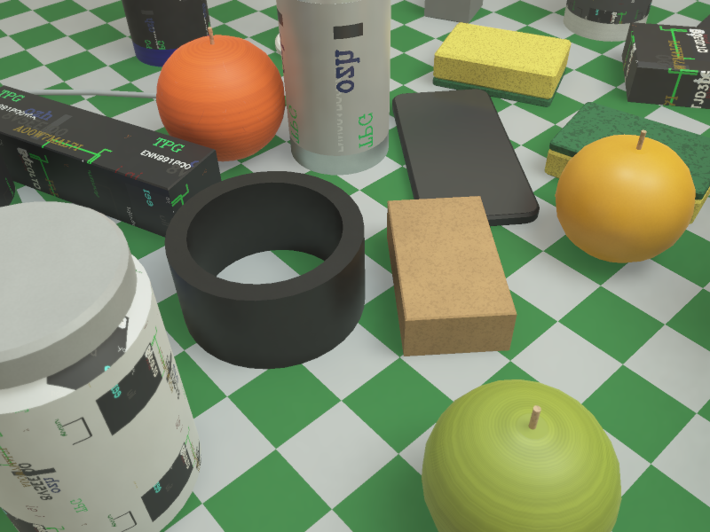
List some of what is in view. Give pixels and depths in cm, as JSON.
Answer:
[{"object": "box", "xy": [447, 277], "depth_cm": 33.9}, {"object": "sponge", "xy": [501, 63], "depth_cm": 49.9}]

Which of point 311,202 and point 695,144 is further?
point 695,144

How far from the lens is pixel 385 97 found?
0.433m

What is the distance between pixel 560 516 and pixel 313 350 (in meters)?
0.148

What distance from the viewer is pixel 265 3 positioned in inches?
25.56

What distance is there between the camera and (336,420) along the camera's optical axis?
1.028 feet

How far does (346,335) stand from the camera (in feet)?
1.141

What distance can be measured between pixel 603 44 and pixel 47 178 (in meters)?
0.442

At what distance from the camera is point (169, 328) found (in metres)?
0.356

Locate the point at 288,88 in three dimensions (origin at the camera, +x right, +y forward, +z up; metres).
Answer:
(-0.041, 0.426, 0.109)

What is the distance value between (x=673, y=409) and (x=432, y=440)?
132 millimetres

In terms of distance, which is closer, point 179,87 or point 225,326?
point 225,326

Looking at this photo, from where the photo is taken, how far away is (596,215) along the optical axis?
0.350m

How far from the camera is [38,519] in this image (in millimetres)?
241

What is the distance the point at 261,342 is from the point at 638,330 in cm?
18.8

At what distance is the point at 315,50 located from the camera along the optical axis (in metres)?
0.392

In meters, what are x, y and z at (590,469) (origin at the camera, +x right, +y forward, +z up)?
(0.077, 0.227, -0.067)
